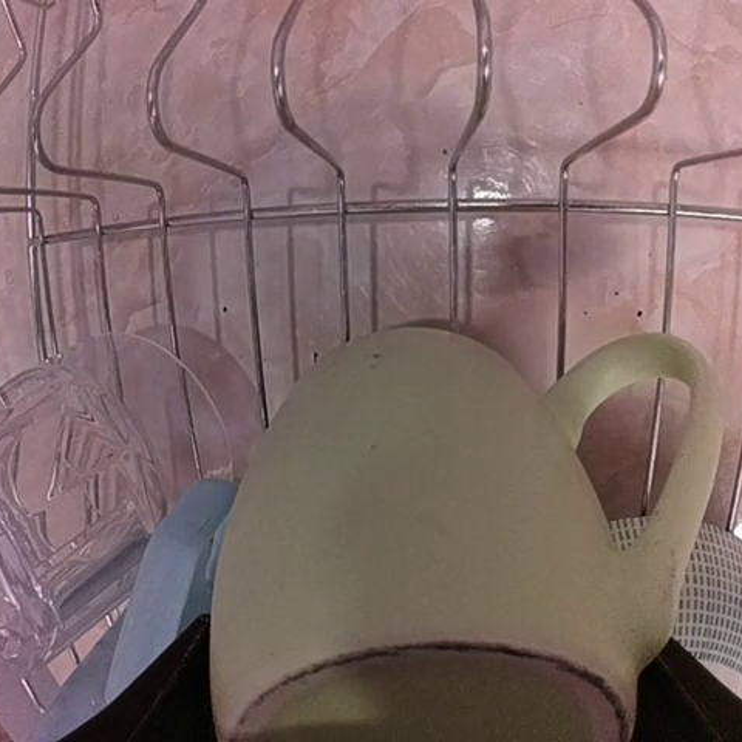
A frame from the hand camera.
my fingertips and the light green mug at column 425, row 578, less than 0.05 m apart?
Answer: yes
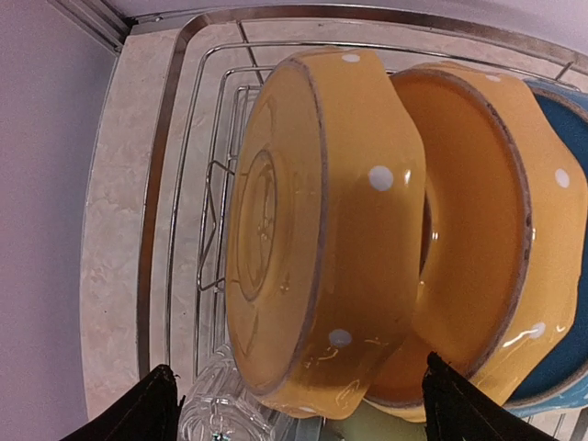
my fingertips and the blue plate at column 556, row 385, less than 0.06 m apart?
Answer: no
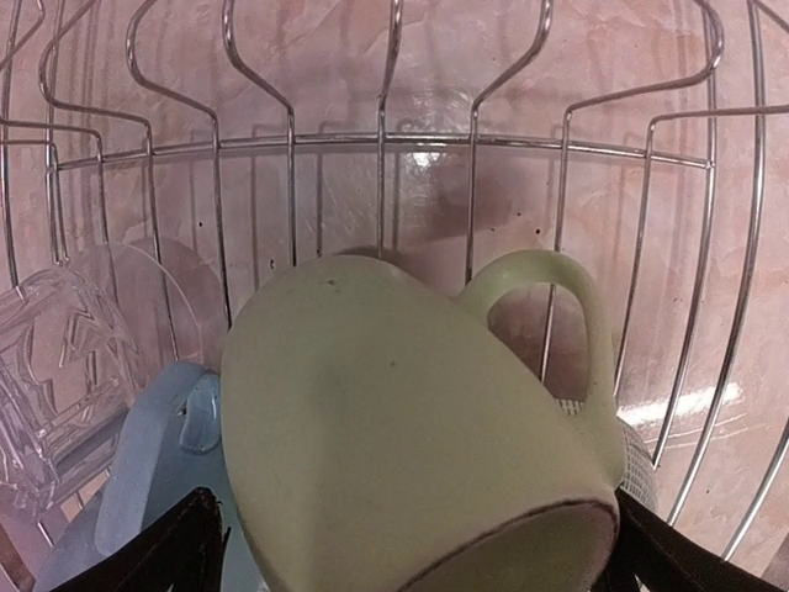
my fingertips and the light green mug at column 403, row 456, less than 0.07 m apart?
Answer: yes
